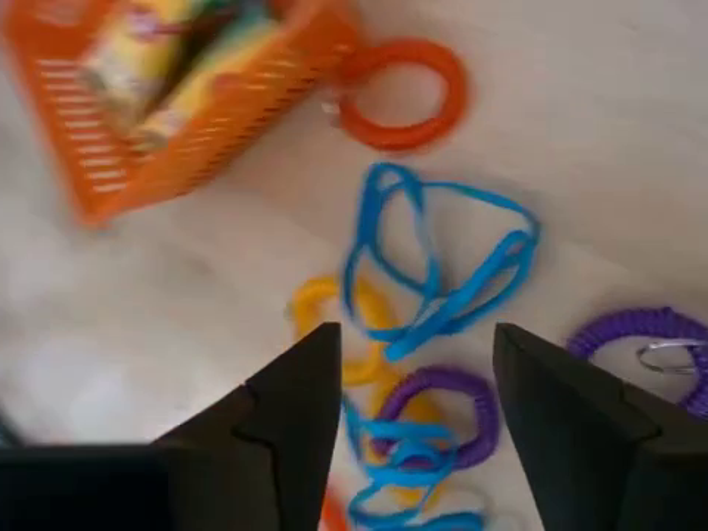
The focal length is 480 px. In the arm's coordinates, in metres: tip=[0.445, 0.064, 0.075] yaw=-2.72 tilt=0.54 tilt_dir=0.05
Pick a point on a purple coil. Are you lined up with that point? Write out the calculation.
Purple coil: at (664, 323)
Where the gripper would land: (511, 280)
Offset right in the image ≈ 0.051 m
Offset up in the image ≈ -0.010 m
Image right, in the arm's axes = (cos(yaw), sin(yaw)) = (cos(-2.72), sin(-2.72)) = (-0.912, -0.409)
Image up, in the arm's axes = (-sin(yaw), cos(yaw)) = (0.409, -0.912)
Move = offset right × image right + offset up × image up = 0.051 × (-0.912, -0.409) + (-0.010) × (0.409, -0.912) = (-0.051, -0.012) m
Goal = tip + move = (0.445, 0.064) + (-0.051, -0.012) = (0.394, 0.052) m
Length of the move = √((-0.051)² + (-0.012)²) = 0.052 m
Lined up (within 0.02 m)? 0.052 ≥ 0.02, so no
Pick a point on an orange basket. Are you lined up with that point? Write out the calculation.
Orange basket: at (101, 162)
Where the gripper would land: (511, 280)
Offset right in the image ≈ -0.179 m
Offset up in the image ≈ 0.043 m
Image right, in the arm's axes = (cos(yaw), sin(yaw)) = (cos(-2.72), sin(-2.72)) = (-0.912, -0.409)
Image up, in the arm's axes = (-sin(yaw), cos(yaw)) = (0.409, -0.912)
Move = offset right × image right + offset up × image up = -0.179 × (-0.912, -0.409) + 0.043 × (0.409, -0.912) = (0.181, 0.034) m
Goal = tip + move = (0.445, 0.064) + (0.181, 0.034) = (0.626, 0.098) m
Length of the move = √(0.181² + 0.034²) = 0.184 m
Lined up (within 0.02 m)? 0.184 ≥ 0.02, so no
